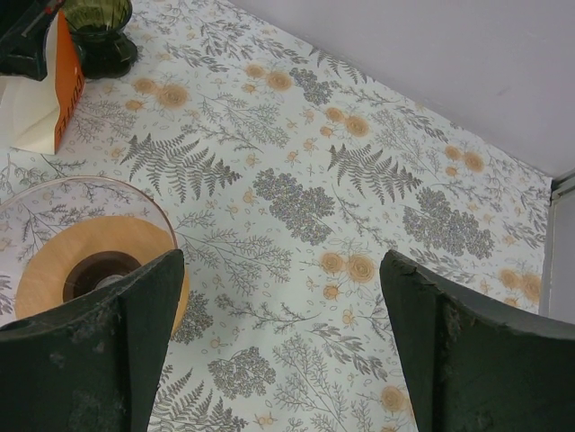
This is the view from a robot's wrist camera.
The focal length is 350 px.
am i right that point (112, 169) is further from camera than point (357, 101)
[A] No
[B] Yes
A
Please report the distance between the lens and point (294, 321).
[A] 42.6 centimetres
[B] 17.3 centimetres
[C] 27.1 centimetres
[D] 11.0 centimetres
A
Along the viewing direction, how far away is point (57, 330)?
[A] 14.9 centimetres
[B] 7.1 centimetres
B
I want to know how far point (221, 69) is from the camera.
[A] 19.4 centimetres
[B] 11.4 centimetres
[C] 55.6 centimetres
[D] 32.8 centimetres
C
